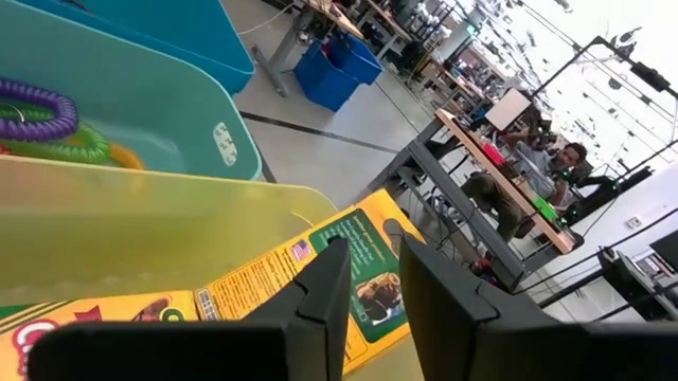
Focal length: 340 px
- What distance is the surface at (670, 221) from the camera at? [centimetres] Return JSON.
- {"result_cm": 322}
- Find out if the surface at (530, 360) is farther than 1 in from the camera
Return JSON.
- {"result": true}
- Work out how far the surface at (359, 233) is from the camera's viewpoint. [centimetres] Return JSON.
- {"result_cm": 18}
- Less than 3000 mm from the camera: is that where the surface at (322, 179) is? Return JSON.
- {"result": true}
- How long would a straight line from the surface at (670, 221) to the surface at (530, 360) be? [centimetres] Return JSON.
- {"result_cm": 446}
